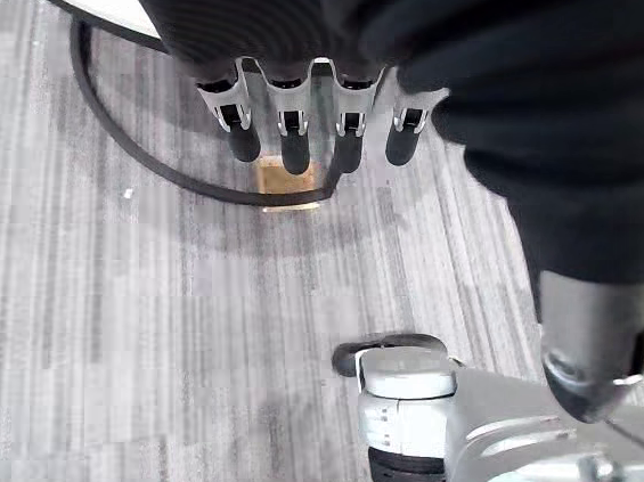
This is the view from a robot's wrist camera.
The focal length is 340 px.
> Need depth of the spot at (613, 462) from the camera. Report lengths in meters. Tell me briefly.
From the viewpoint of this photo, the spot at (613, 462) is 0.156 meters away.
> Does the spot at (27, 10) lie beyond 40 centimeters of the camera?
Yep
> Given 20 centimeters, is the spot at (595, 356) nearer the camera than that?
Yep
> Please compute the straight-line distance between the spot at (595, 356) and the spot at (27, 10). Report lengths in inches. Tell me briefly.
A string stretched from the spot at (595, 356) to the spot at (27, 10) would measure 39.0 inches.
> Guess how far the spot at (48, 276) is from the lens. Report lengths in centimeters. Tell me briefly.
The z-distance from the camera to the spot at (48, 276) is 56.0 centimeters.
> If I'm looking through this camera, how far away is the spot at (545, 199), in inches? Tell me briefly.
The range from the camera to the spot at (545, 199) is 2.8 inches.
